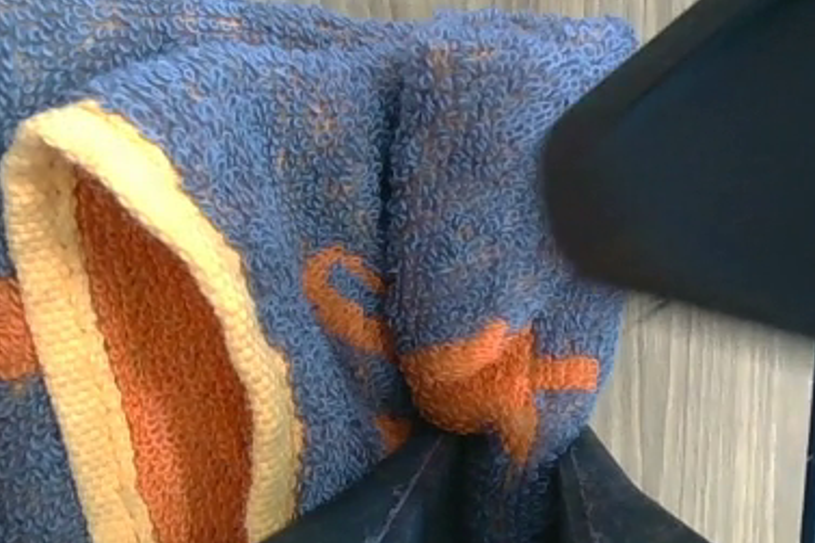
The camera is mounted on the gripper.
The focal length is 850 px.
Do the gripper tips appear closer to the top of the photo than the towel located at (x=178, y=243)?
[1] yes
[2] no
2
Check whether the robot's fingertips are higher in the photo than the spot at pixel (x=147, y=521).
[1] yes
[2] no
1
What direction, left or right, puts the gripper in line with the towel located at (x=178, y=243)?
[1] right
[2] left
2
